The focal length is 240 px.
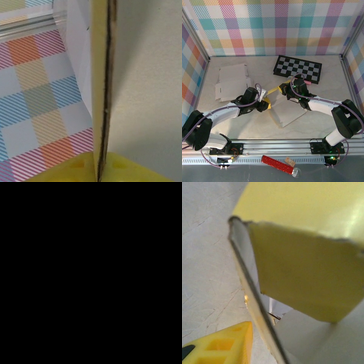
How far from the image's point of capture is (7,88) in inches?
28.52

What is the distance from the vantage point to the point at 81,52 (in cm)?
47.8

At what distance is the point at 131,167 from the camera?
78mm

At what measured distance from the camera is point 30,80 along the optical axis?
0.743 meters

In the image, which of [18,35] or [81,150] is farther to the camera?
[18,35]

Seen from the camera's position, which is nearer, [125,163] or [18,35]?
[125,163]

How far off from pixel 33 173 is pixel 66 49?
1.201ft

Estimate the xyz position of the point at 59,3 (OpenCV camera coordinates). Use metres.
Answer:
(-0.084, -0.232, 0.624)

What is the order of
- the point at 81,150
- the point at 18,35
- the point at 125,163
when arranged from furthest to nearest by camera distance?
the point at 18,35
the point at 81,150
the point at 125,163

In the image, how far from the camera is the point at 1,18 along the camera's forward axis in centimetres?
70.4

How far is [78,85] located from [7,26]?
0.295 m

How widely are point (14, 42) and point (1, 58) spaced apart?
69 mm

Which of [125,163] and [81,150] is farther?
[81,150]

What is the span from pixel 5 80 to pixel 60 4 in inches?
11.41

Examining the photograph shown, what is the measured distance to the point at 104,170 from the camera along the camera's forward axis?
0.078m

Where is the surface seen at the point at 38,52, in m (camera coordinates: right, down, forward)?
(-0.169, -0.125, 0.771)

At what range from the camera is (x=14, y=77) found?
737mm

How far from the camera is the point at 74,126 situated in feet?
2.398

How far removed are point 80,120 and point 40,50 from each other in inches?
10.21

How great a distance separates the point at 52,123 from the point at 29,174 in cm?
15.4

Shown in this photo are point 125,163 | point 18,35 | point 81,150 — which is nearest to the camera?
point 125,163

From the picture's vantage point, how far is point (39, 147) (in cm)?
69.8

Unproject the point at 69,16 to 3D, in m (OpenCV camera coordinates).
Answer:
(-0.048, -0.169, 0.530)
